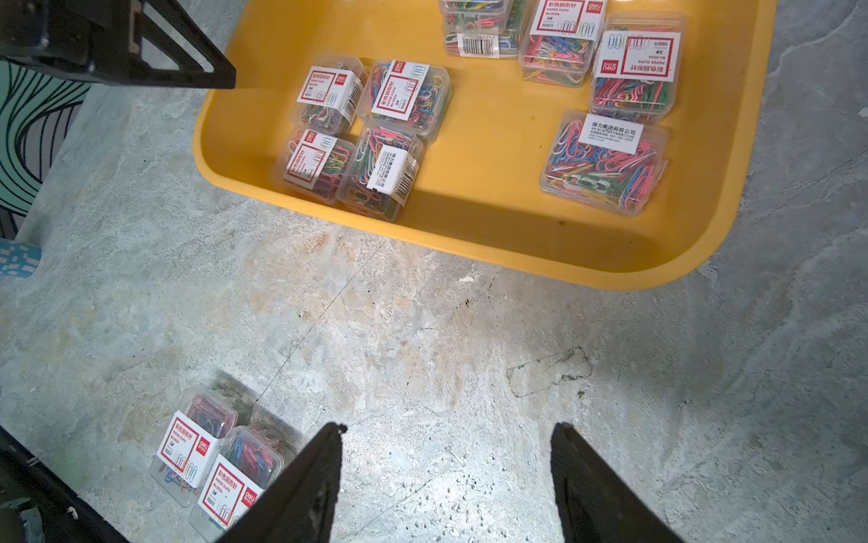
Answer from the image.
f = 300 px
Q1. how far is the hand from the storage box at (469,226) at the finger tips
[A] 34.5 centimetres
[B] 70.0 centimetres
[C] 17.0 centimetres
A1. [C]

